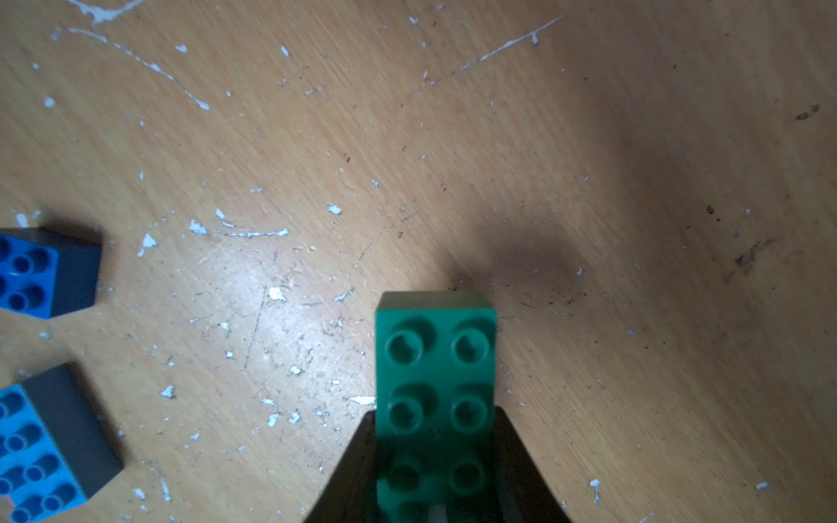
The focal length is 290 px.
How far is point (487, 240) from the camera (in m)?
0.16
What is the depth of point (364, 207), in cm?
15.3
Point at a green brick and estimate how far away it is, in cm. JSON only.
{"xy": [434, 329], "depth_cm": 7.8}
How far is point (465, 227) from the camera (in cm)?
15.6
